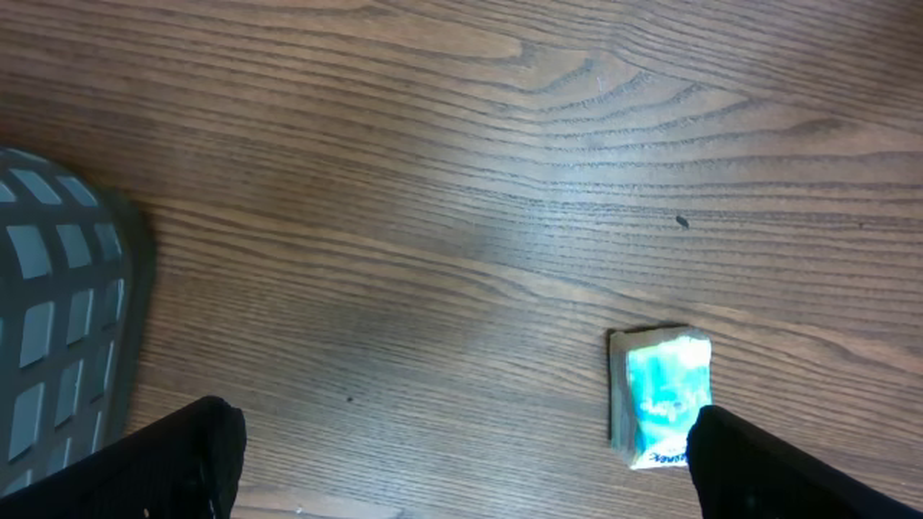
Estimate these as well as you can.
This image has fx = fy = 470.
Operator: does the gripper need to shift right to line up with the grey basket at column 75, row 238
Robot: No
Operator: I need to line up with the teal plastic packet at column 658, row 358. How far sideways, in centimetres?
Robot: 10.4 centimetres to the right
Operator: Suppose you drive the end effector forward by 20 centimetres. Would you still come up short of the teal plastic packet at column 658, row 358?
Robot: No
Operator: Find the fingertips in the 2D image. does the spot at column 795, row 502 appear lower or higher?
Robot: Lower
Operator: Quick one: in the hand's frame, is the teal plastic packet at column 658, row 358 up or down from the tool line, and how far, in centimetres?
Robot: 8.4 centimetres down
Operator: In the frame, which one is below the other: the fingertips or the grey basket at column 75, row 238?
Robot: The fingertips
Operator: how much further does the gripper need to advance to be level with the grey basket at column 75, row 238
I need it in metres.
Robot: 0.098 metres
